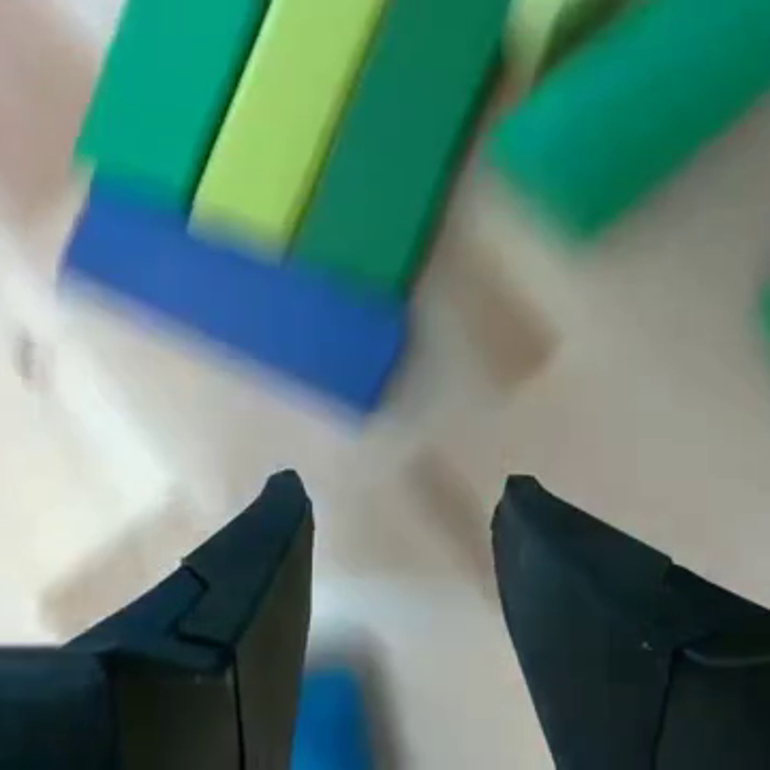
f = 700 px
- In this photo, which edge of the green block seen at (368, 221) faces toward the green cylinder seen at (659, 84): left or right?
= right
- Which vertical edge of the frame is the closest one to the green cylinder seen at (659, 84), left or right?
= right
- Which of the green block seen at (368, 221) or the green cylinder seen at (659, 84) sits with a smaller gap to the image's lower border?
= the green block
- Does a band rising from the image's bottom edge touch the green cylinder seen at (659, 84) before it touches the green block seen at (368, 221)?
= no
